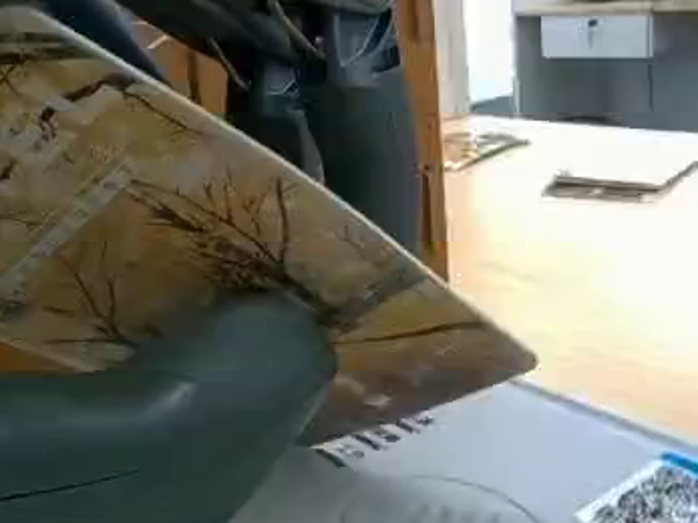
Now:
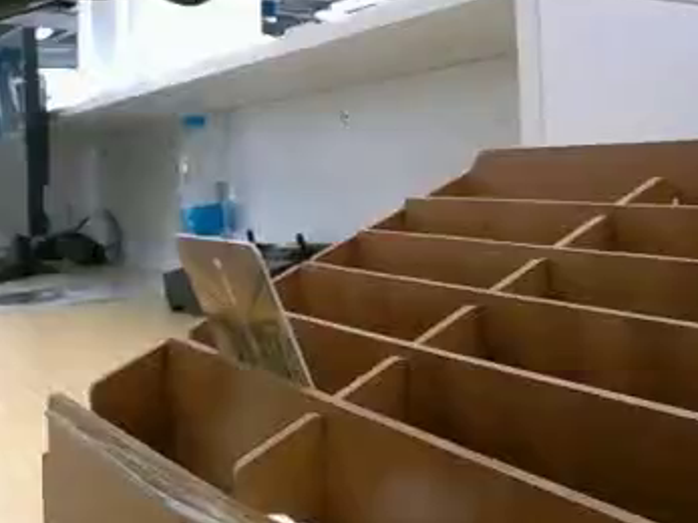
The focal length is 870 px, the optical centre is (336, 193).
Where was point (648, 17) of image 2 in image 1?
out of view
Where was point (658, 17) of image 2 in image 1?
out of view
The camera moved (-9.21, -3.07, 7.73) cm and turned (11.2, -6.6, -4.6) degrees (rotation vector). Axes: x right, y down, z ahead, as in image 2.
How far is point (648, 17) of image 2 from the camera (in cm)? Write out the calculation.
Same point in image 1: out of view, so can't triangulate
Depth ≈ 49.9 cm
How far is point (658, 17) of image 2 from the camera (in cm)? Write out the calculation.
Same point in image 1: out of view, so can't triangulate
Depth ≈ 50.3 cm
